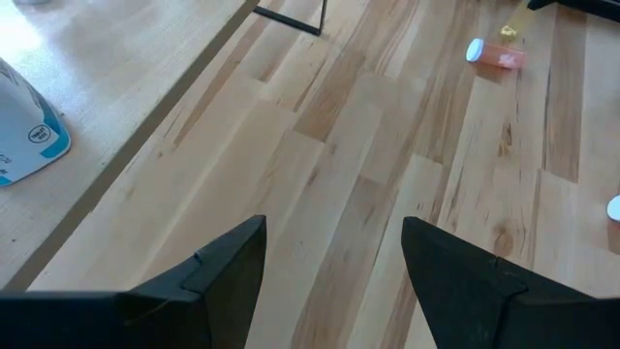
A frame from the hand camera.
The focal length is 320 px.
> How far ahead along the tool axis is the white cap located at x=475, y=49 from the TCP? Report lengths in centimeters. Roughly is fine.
33 centimeters
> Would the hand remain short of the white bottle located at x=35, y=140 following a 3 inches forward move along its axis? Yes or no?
no
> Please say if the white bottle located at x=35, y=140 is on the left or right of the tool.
left
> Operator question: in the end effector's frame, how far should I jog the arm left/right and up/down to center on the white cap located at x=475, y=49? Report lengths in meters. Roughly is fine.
right 0.19 meters and up 0.07 meters
